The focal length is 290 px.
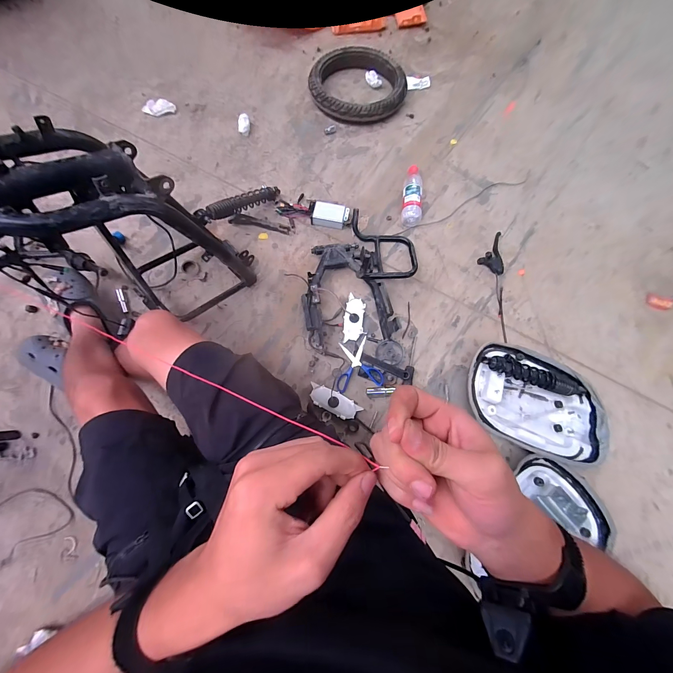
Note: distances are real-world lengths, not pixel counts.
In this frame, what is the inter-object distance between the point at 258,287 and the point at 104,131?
2.769 feet

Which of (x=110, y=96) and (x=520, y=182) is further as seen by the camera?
(x=110, y=96)

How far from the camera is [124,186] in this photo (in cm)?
50.6

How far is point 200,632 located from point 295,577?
0.064 metres

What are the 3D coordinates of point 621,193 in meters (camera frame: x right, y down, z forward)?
(0.956, -0.481, 0.987)

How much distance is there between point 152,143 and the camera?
1.032 m

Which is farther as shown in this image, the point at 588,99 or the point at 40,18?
the point at 40,18

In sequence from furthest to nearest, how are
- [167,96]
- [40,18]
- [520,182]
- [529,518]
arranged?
[40,18], [167,96], [520,182], [529,518]

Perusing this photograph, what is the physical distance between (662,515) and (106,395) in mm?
1217

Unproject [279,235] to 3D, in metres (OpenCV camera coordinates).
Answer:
(-0.180, -0.321, 0.936)

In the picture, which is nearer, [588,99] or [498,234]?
[498,234]

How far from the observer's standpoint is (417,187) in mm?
928

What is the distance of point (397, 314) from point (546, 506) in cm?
58.7

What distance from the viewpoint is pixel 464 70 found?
1136mm

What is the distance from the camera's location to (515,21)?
1199mm

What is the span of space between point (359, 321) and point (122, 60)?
4.706 ft

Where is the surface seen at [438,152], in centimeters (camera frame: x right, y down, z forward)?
(36.2, -64.9, 103.8)

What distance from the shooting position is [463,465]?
0.178 meters

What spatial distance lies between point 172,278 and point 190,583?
34.55 inches

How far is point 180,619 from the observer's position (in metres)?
0.169

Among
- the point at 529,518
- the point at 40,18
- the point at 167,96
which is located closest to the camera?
the point at 529,518

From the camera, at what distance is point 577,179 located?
3.246 ft

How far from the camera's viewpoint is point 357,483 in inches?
7.38
